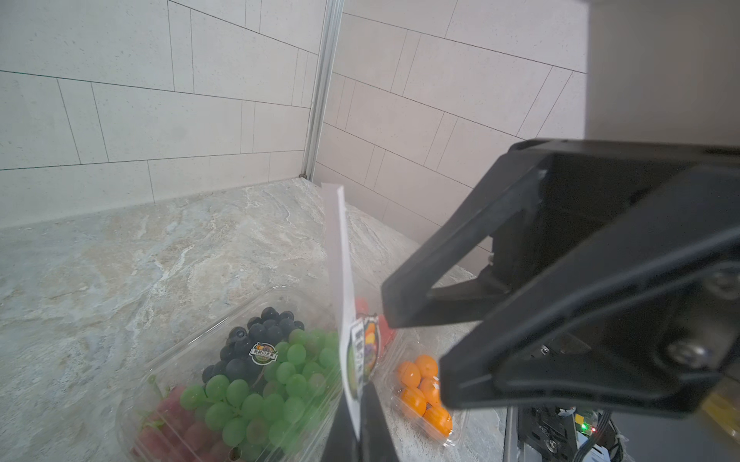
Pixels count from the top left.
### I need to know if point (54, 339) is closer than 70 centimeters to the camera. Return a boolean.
true

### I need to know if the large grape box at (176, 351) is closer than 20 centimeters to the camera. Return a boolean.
false

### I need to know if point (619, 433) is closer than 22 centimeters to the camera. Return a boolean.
false

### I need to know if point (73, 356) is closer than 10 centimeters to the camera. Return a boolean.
false

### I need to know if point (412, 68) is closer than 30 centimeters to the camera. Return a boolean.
false

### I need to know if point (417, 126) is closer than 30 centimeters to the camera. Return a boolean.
false

